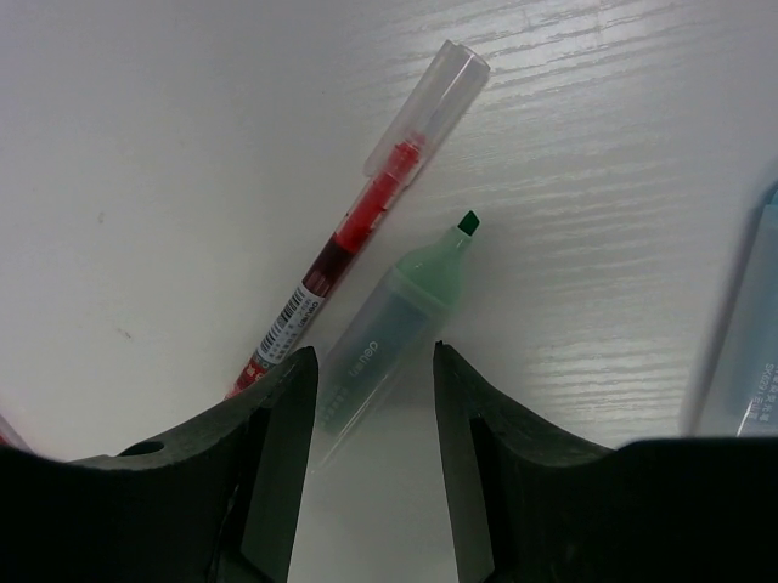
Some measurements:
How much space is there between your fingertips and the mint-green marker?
About 0.9 inches from the mint-green marker.
